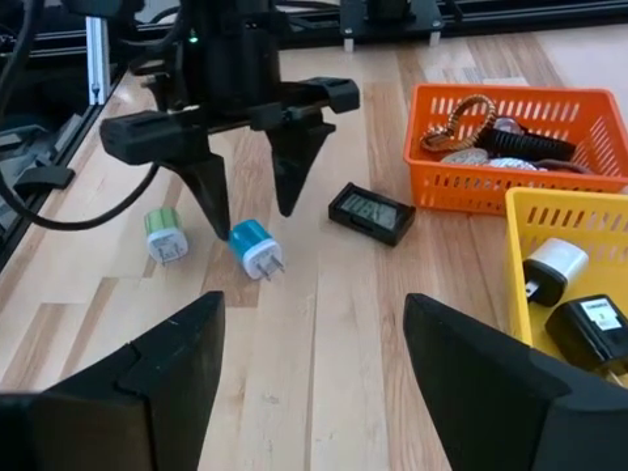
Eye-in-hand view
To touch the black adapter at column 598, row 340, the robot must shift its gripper 16.6 centimetres to the right, 7.9 centimetres down and 10.1 centimetres forward.
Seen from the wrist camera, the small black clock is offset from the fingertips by 7.0 centimetres to the right.
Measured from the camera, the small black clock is 34.1 centimetres away.
